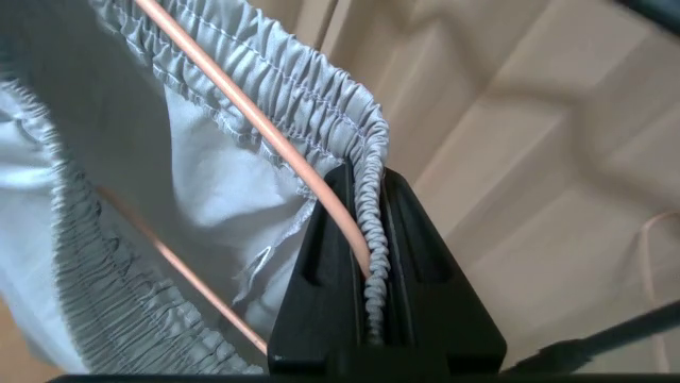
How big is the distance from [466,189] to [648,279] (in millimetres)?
276

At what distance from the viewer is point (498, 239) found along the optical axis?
59.0 cm

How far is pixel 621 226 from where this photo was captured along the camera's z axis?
469 mm

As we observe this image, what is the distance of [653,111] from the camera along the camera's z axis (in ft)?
1.287

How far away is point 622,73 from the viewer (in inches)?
15.55

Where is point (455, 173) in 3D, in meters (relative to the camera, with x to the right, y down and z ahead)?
(0.197, -0.031, 0.583)

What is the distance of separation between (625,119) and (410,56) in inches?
11.58

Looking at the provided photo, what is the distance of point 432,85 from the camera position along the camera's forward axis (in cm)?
53.6

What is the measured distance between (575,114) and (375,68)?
0.980ft

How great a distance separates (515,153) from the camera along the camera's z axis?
0.509m

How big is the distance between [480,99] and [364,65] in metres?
0.199

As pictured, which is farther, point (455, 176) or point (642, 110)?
point (455, 176)

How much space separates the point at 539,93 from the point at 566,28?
0.081m

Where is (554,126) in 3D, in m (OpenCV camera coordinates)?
(0.292, -0.090, 0.463)

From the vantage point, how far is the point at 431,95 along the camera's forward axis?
54.5 cm

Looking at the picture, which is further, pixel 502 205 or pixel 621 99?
pixel 502 205

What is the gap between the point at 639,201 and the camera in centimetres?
44.3

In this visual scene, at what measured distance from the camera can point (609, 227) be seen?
478 millimetres

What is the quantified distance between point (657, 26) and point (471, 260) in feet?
1.394

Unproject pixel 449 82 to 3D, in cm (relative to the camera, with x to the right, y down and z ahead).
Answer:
(16.8, -16.6, 51.8)
